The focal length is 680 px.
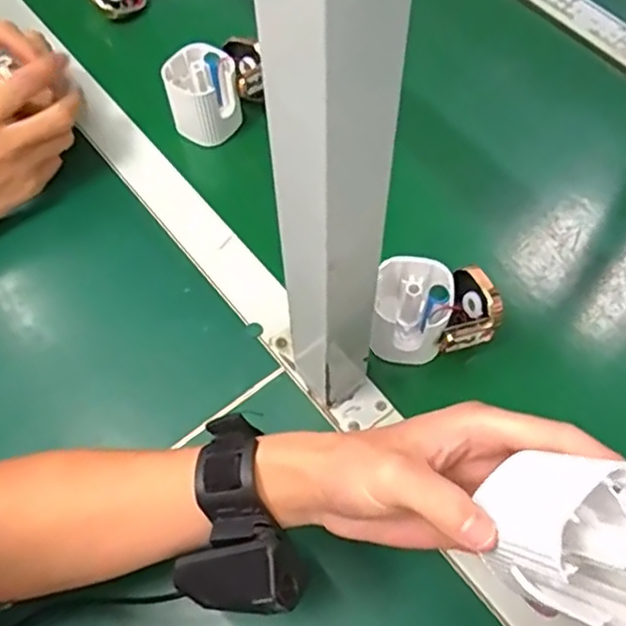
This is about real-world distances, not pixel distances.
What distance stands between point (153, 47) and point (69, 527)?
56.5 cm

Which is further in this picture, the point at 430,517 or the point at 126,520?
the point at 126,520

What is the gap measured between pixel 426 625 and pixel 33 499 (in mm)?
273

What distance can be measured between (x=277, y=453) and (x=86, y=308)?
0.870ft

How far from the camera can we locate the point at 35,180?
0.56 meters

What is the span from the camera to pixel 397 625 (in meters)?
0.47

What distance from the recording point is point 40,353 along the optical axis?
52.3 cm

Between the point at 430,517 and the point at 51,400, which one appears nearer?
the point at 430,517

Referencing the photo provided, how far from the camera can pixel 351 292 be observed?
36.6 centimetres

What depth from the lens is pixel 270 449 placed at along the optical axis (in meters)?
0.35

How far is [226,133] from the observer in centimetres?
63.1

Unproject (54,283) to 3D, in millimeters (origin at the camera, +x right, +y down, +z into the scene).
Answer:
(-207, -24, 549)

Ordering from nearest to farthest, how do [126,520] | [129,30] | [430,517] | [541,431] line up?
[430,517]
[541,431]
[126,520]
[129,30]

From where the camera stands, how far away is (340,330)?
40.4cm

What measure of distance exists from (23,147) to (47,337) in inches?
5.96

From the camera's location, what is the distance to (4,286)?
21.66 inches

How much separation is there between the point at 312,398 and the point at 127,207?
0.23 metres

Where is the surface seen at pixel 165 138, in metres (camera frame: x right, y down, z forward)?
(-0.171, -0.202, 0.793)

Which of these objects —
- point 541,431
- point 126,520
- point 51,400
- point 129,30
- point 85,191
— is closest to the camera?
point 541,431

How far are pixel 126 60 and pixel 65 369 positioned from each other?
0.40 m

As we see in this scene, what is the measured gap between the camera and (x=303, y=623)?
0.47 metres

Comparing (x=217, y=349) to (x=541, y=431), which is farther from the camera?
(x=217, y=349)

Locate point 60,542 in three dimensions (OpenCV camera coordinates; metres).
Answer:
(-0.137, 0.125, 0.370)
